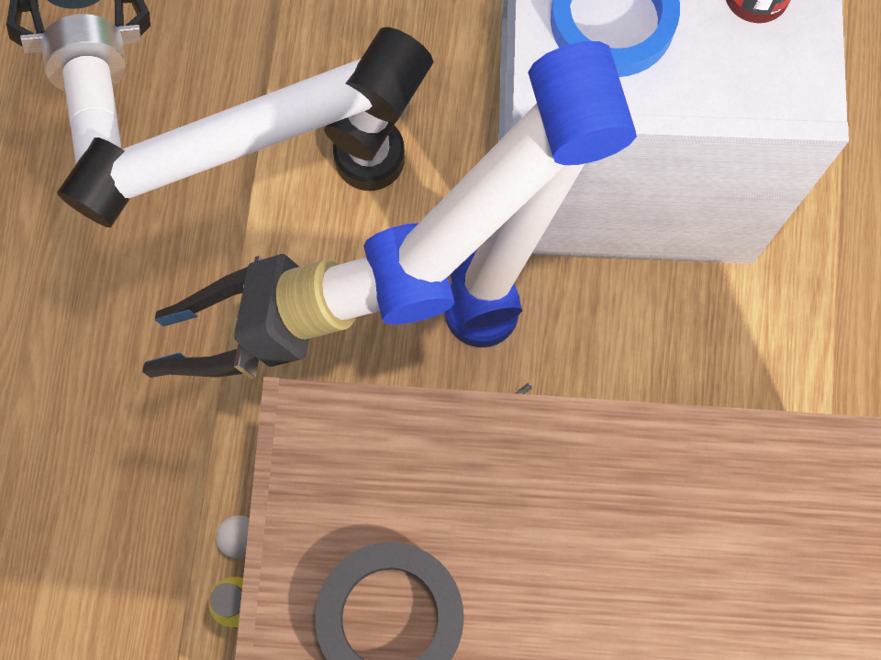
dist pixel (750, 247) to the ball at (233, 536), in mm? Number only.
599
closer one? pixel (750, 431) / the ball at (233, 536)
pixel (750, 431)
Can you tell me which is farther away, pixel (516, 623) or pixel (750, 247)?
pixel (750, 247)
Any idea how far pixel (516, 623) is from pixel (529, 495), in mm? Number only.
103
